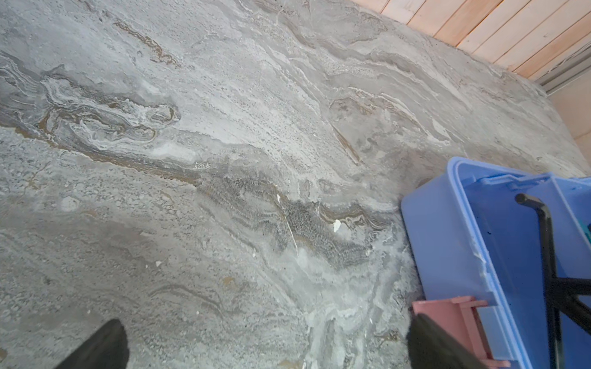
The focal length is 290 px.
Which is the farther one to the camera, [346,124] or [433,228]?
[346,124]

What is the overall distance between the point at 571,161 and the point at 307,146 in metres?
0.588

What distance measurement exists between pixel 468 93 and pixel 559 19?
0.937 ft

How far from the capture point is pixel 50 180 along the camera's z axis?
182mm

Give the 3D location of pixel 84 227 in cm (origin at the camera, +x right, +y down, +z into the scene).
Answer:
(-14.3, 2.7, 18.2)

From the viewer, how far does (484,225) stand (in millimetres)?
383

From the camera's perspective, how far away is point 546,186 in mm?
292

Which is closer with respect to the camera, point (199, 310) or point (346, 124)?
point (199, 310)

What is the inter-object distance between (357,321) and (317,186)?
11.5 centimetres

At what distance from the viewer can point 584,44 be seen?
670mm

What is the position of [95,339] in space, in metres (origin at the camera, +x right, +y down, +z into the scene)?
(-0.058, 0.042, 0.079)

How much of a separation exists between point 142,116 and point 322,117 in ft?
0.626

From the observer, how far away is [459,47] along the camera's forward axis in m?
0.637

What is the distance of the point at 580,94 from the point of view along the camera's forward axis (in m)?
0.704

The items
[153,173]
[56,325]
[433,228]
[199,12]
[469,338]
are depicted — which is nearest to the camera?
[56,325]

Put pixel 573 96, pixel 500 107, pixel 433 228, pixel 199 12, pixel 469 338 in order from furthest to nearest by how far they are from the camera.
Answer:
1. pixel 573 96
2. pixel 500 107
3. pixel 199 12
4. pixel 433 228
5. pixel 469 338

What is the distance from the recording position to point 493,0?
1.819 feet

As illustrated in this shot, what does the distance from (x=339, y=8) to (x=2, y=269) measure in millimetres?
492

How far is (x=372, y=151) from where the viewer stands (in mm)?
348

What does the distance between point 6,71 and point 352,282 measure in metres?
0.321

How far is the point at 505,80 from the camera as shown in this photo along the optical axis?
2.059ft

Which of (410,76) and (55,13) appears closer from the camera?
(55,13)

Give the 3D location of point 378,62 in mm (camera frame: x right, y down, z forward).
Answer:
(122, -171, 436)
